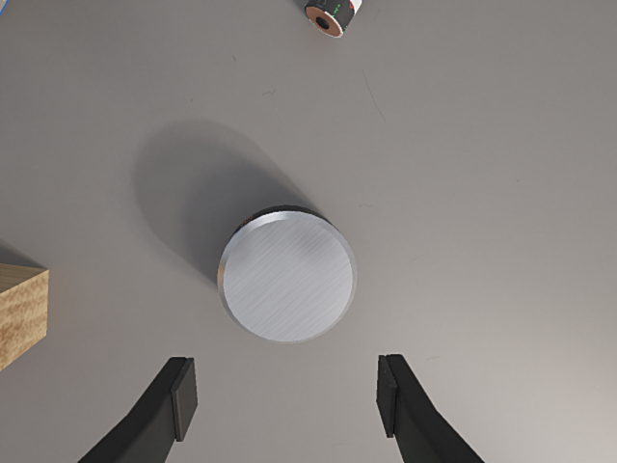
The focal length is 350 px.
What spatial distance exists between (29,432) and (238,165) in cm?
24.2

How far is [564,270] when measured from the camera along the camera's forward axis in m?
0.264

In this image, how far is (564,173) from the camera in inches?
9.75

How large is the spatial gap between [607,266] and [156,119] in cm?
34.4

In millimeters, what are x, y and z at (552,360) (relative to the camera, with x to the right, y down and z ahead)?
(198, 105, 280)

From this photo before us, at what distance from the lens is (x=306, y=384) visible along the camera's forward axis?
26.1 cm

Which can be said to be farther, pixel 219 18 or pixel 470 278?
pixel 470 278

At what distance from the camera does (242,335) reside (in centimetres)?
24.7

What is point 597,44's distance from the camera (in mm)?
231

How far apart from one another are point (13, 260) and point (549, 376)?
0.404 m

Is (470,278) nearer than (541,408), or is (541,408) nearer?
(470,278)

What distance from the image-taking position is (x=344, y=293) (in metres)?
0.211

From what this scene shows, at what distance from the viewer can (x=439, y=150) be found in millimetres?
235

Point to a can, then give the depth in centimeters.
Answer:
(286, 275), 20.5 centimeters

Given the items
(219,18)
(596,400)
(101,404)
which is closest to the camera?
(219,18)

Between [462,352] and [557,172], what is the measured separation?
151 mm

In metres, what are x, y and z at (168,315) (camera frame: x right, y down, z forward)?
(-0.097, 0.058, 0.239)

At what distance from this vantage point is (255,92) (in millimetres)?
215
